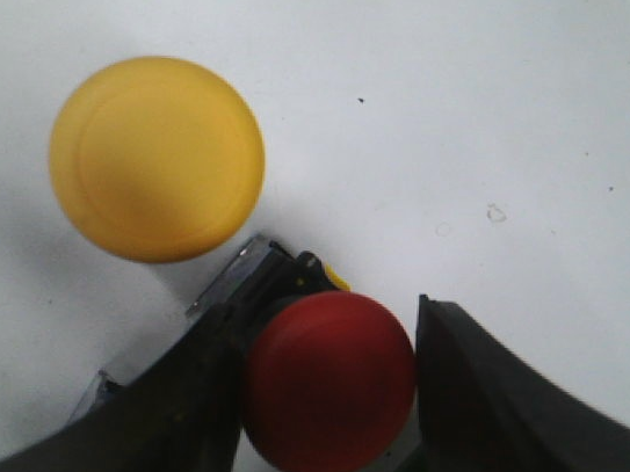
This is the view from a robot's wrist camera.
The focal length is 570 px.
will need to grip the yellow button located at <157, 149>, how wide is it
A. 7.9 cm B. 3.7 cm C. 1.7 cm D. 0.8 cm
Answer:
B
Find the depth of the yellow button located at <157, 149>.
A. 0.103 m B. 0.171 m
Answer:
A
